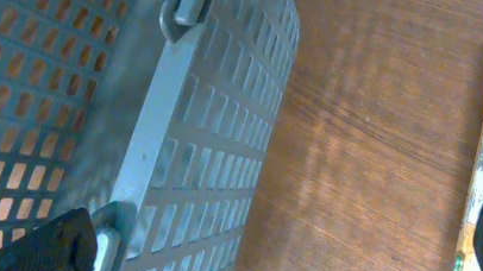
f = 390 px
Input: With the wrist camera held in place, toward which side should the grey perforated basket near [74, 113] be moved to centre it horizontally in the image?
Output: Right
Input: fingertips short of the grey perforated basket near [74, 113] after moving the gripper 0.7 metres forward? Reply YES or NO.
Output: NO
